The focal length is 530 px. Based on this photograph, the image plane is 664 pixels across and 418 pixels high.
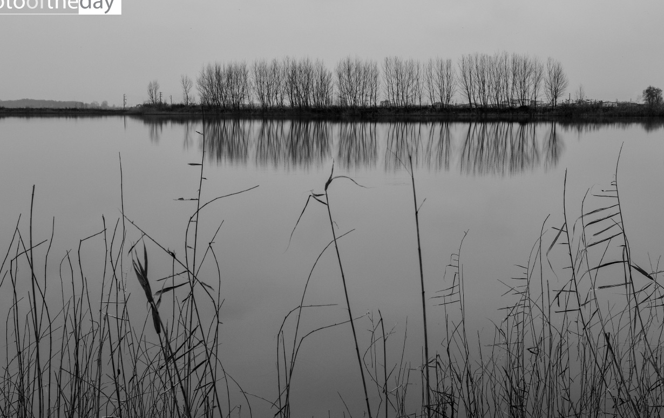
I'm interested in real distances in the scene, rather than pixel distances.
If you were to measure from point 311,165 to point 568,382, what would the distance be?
971 cm

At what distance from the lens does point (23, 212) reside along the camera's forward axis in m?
6.95

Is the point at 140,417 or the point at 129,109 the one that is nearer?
the point at 140,417

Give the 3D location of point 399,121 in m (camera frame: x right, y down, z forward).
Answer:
(4.55, -5.93, 35.81)

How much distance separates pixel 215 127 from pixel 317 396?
89.3 ft

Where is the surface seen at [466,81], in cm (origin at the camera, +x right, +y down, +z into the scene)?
(1098, -1043, 4326)

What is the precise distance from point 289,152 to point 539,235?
9670mm

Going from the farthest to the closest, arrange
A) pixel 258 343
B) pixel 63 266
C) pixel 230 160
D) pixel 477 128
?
1. pixel 477 128
2. pixel 230 160
3. pixel 63 266
4. pixel 258 343

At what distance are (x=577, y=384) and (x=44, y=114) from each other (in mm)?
51891

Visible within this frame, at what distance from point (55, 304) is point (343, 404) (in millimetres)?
2178

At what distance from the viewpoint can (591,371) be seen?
8.92 ft

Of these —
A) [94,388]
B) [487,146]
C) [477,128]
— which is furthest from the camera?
[477,128]

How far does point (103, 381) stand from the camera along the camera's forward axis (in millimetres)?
2756

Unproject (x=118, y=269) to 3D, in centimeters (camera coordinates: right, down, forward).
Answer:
(-162, 46, 401)

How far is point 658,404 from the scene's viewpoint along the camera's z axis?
2.41 meters

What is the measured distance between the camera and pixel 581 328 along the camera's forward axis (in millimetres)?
3285

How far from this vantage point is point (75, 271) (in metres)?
4.41

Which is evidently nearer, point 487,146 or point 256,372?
point 256,372

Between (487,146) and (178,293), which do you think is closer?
(178,293)

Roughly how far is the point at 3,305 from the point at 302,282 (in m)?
2.19

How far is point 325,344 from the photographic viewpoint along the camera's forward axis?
3.31 meters

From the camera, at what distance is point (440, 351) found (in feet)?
10.3

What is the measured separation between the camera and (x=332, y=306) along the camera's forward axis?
4.01 metres
